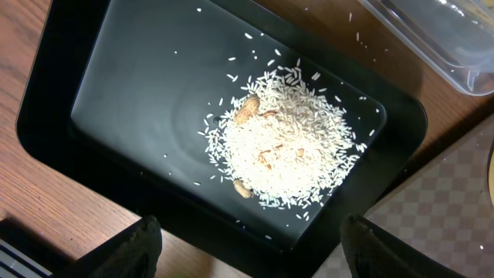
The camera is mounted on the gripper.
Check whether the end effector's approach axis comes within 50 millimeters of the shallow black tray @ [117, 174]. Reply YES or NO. NO
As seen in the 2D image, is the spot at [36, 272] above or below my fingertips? Below
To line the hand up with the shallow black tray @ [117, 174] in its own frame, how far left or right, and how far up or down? Left 121 millimeters / down 59 millimeters
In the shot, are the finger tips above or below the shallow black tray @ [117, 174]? Below
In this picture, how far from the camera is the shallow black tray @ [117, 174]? Around 231 millimeters
